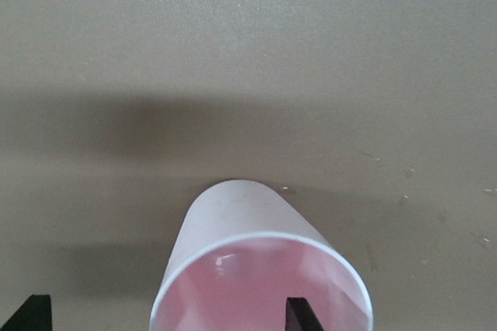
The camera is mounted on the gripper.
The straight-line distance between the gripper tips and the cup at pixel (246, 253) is 6.4 centimetres.
